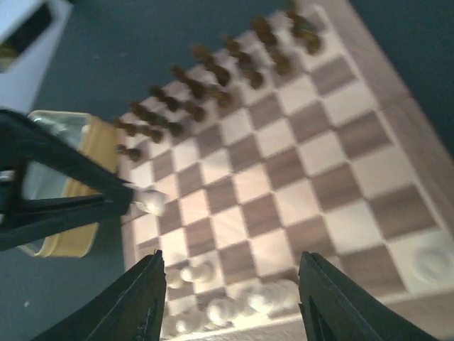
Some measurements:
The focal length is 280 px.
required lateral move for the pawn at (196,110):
left
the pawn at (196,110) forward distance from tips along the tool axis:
20.2 cm
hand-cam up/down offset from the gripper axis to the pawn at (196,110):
up 0.6 cm
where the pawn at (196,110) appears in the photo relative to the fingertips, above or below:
above
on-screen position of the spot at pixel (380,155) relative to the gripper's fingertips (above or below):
above
